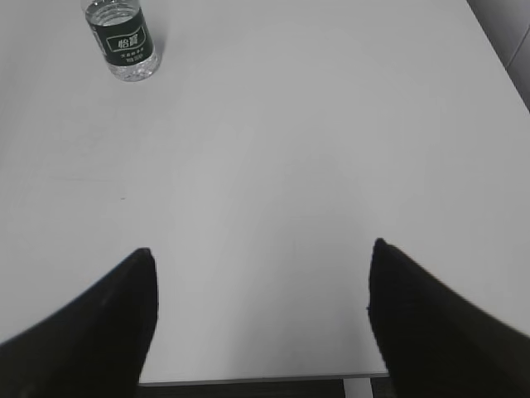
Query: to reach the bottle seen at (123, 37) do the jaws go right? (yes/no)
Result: No
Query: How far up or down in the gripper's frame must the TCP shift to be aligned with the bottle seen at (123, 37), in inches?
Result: You'd move 1.3 inches up.
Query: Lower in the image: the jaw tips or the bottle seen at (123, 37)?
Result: In the image, the jaw tips appear lower than the bottle seen at (123, 37).
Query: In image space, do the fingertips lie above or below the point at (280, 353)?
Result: The fingertips appear above the point at (280, 353) in the picture.
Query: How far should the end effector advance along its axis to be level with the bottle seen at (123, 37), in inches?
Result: I'd say 15.0 inches.
